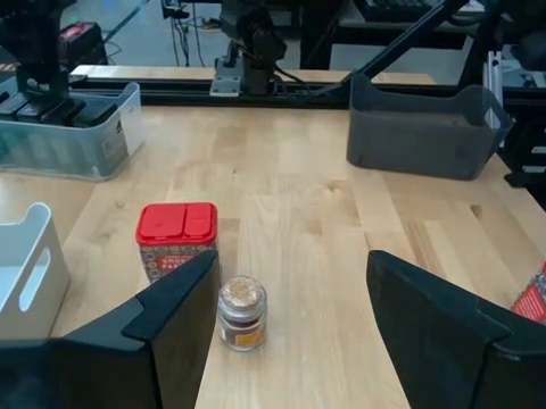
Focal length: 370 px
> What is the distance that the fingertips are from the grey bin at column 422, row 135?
It measures 0.417 m.
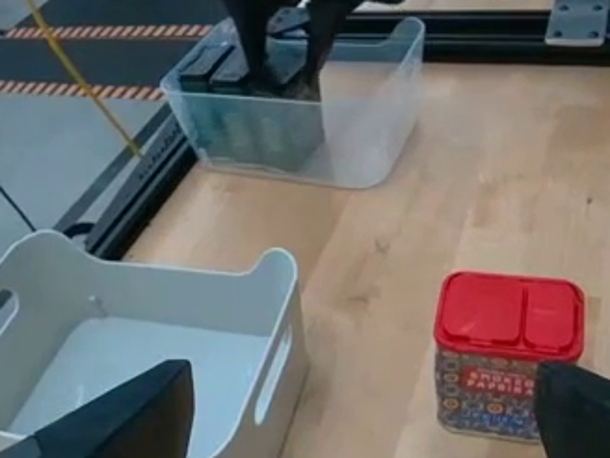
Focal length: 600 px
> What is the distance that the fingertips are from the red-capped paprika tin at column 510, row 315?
It measures 0.187 m.
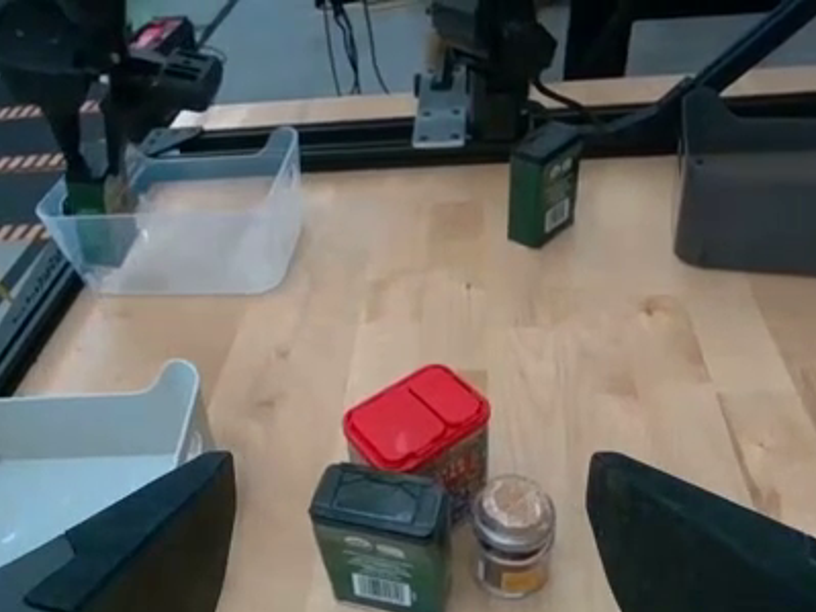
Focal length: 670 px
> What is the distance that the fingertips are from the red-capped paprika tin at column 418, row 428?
It measures 0.208 m.
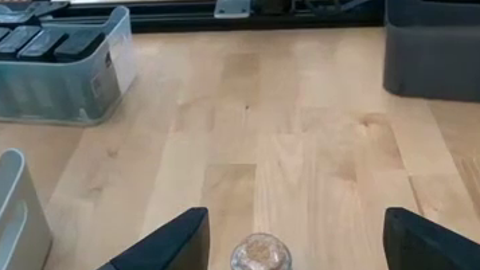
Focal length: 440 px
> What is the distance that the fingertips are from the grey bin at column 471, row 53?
It measures 0.411 m.
